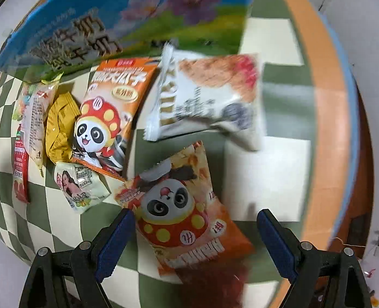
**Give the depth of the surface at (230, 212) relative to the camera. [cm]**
~12.4cm.

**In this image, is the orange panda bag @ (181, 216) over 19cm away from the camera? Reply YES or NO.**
NO.

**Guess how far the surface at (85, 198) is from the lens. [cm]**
~14.2cm.

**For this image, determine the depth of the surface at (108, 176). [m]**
~0.140m.

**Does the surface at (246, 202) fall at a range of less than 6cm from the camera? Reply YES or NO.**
NO.

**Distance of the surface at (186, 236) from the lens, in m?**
~0.121m.

